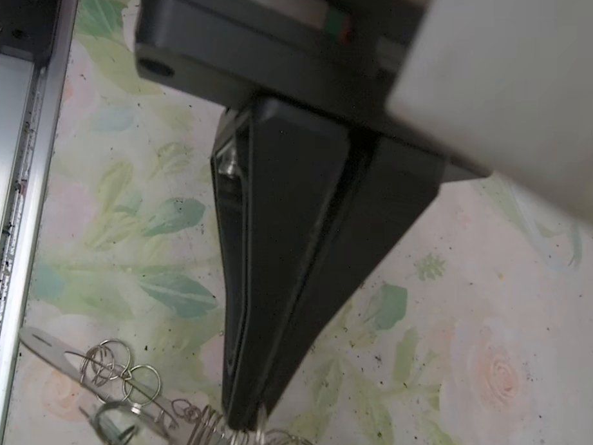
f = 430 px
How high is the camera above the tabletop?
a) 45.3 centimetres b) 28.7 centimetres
b
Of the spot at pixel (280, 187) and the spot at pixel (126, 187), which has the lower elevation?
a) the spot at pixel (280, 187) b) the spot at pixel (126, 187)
b
